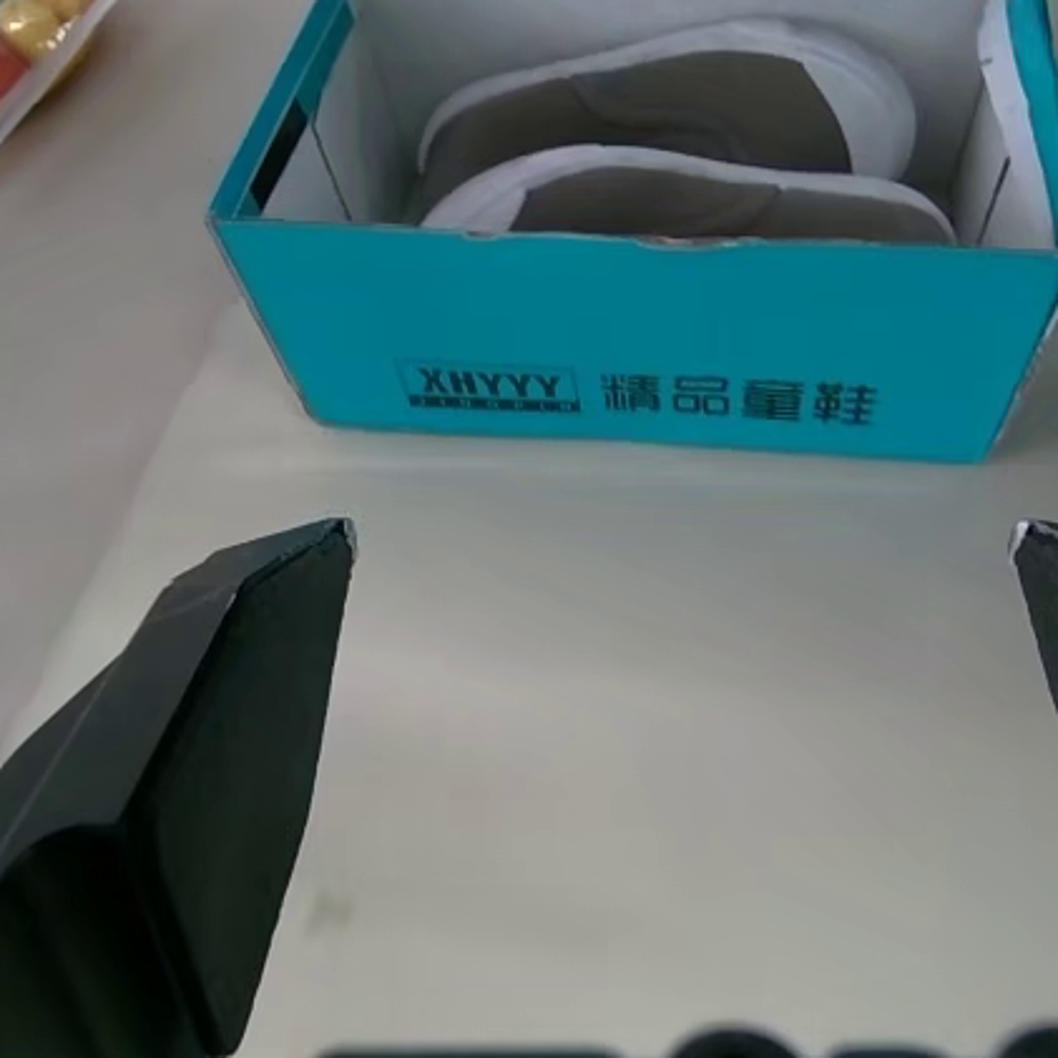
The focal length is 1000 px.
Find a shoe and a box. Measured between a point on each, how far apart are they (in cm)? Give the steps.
Shoe: at (747, 91), depth ~ 29.1 cm
Box: at (833, 348), depth ~ 24.1 cm
Offset in the image plane ~ 8.5 cm
Depth offset = 29.1 - 24.1 = 5.0 cm
Straight-line distance = sqrt(offset in the image plane**2 + depth offset**2) = sqrt(8.5**2 + 5.0**2) = 9.9 cm
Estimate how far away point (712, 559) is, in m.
0.252
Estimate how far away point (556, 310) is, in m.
0.242
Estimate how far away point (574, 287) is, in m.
0.235
